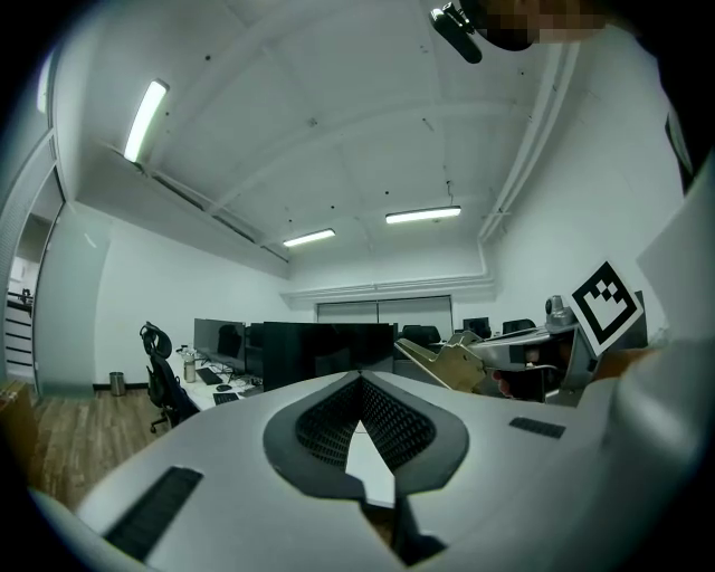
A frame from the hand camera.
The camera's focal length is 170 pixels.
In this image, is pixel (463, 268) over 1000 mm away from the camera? yes
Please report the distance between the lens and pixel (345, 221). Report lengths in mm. 3468
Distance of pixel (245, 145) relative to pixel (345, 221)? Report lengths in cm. 229.6
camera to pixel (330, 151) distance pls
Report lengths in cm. 199.9
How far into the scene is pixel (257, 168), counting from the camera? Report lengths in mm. 2094
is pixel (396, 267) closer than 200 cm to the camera no
